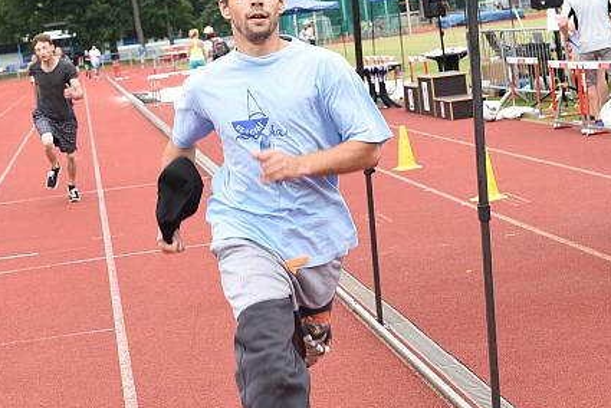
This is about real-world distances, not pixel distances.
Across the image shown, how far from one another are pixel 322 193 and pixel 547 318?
2813 millimetres

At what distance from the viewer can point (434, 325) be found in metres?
6.38

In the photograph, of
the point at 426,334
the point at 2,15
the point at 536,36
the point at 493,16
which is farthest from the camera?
the point at 2,15

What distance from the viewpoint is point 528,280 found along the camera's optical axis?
23.5 feet

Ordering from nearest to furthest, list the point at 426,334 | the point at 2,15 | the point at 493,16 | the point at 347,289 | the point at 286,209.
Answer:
the point at 286,209 < the point at 426,334 < the point at 347,289 < the point at 493,16 < the point at 2,15

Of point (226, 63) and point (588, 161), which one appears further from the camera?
point (588, 161)

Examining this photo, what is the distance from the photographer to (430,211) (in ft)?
32.7

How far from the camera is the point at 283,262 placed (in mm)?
3733

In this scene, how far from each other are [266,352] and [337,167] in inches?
24.1

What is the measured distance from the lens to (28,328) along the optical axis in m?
7.39

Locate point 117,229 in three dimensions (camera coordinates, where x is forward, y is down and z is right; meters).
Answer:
(10.93, 0.24, -1.76)

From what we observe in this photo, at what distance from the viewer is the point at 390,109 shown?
69.0ft

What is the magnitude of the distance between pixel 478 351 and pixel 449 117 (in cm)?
1208

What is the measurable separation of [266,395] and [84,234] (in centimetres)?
758

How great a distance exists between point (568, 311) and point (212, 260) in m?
3.34

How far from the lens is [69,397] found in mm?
5814

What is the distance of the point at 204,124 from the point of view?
4.01 metres

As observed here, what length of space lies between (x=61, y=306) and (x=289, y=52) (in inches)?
179

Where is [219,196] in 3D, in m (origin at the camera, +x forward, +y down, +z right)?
(3.92, -0.03, -0.29)

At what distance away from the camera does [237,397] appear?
5.58 meters

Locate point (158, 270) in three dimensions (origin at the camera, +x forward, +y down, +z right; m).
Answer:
(8.77, 0.50, -1.10)

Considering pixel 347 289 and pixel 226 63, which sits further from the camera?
pixel 347 289

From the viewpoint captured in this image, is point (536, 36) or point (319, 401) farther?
point (536, 36)
